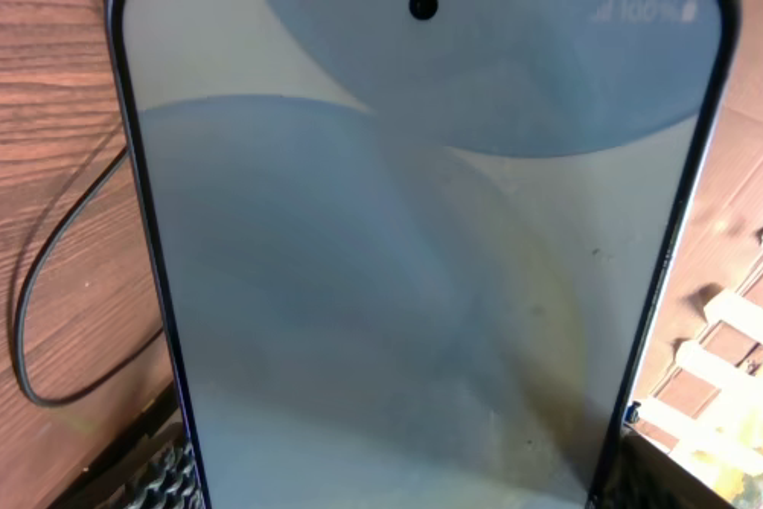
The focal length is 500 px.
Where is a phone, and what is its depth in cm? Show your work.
Location: (419, 159)
Edge pixels: (156, 274), (664, 274)
Apparent span = 664 - 156 = 508 px
Actual span: about 7.3 cm
Distance from the camera = focal length * actual span / apparent span = 500 * 7.3 / 508 = 7.2 cm
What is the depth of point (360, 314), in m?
0.076
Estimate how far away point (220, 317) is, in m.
0.076
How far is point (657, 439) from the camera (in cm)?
99.9
